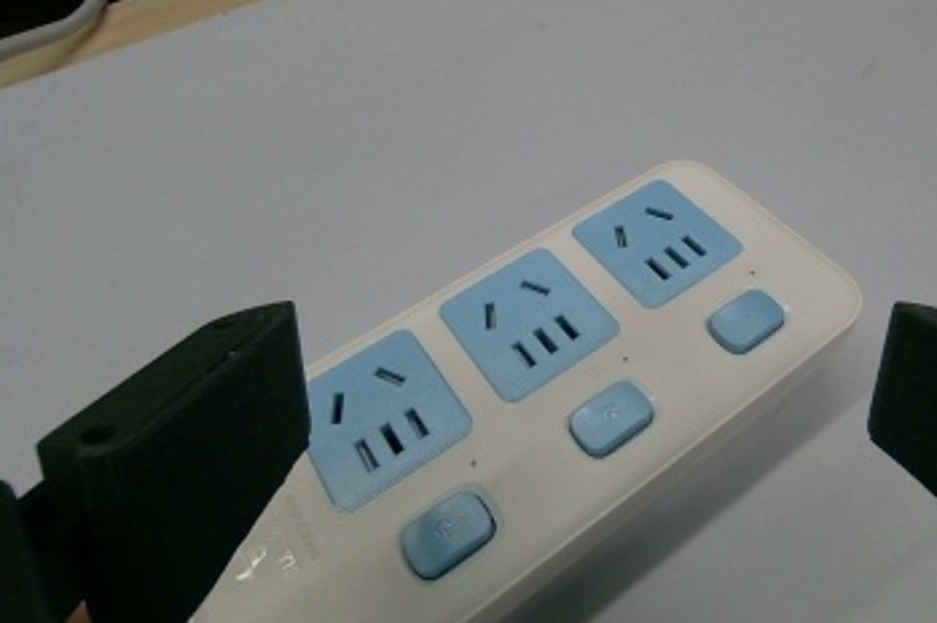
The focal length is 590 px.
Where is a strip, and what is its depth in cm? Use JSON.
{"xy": [567, 382], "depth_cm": 13.4}
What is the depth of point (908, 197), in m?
0.197
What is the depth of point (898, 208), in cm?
19.5
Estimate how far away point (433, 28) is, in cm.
26.9
